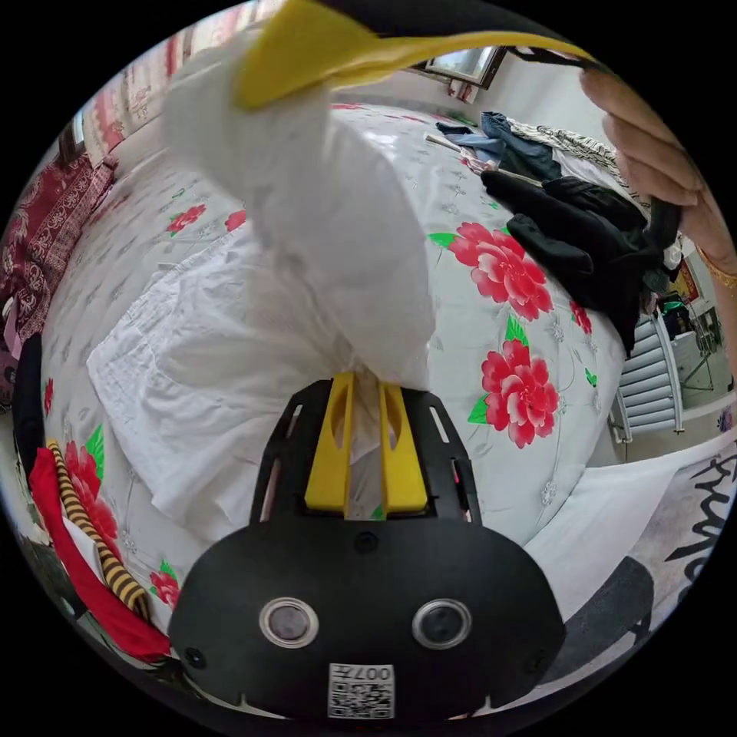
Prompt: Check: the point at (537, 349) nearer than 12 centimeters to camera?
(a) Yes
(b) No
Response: b

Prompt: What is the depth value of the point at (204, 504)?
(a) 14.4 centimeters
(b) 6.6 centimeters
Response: a

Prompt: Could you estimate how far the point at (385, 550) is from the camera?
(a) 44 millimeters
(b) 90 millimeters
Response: a

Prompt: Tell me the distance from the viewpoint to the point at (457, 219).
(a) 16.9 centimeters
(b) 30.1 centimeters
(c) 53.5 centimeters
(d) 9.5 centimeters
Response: b

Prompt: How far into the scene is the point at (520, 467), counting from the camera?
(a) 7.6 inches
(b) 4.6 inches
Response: a

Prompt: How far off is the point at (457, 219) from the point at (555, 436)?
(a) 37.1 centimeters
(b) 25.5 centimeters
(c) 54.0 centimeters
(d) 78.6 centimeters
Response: a

